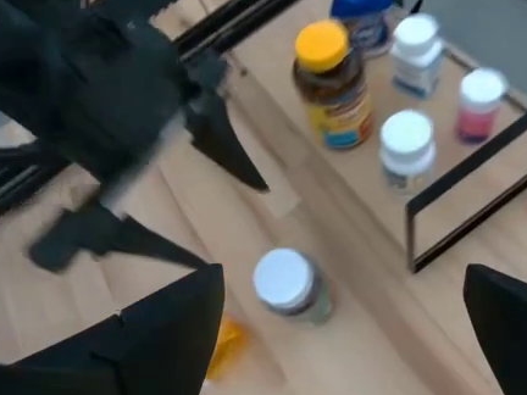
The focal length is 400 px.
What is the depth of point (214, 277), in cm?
9.7
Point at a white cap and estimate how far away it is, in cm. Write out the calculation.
Location: (283, 276)
Edges: (268, 304), (298, 253)
Size in pixels = sqrt((298 - 268)^2 + (304 - 253)^2) = 59 px
Actual size ≈ 5.1 cm
Distance = focal length * actual size / size in pixels = 400 * 5.1 / 59 = 34.6 cm
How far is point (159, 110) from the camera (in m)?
0.231
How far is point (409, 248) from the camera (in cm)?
35.3
